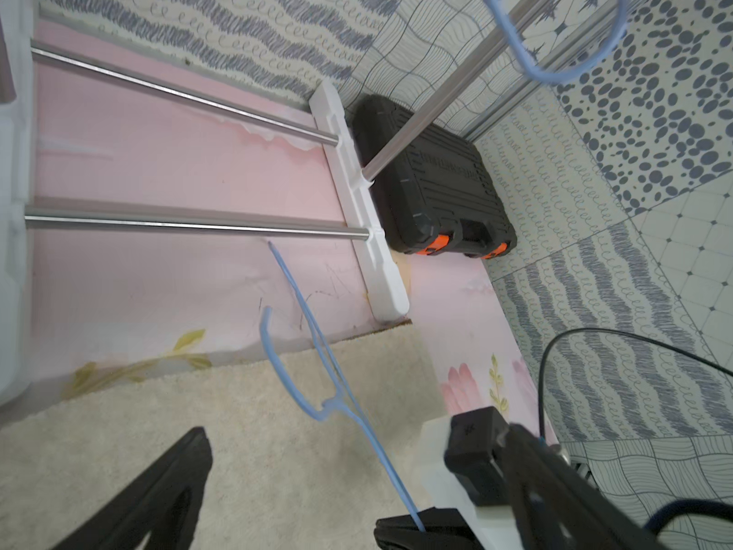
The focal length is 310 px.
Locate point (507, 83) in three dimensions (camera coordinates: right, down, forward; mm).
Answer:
(310, -395, 680)

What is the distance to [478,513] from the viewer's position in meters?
0.15

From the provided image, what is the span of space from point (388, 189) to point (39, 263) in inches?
16.44

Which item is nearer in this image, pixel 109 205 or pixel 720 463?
pixel 109 205

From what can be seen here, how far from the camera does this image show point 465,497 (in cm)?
14.5

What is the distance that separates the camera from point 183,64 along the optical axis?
0.42m

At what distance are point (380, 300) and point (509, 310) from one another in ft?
1.51

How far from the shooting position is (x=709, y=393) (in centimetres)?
52.2

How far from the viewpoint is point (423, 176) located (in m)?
0.53

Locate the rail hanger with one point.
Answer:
(549,80)

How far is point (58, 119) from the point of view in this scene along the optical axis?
278 mm

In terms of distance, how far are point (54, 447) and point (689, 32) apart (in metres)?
0.93

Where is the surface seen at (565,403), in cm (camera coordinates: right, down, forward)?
(42.4, 25.7, 67.8)

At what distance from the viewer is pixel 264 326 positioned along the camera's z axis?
1.042 feet

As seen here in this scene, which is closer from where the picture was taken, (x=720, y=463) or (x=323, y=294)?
(x=323, y=294)

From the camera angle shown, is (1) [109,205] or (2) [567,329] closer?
(1) [109,205]

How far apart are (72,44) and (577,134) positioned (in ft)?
2.66

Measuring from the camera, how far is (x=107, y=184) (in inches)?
11.16
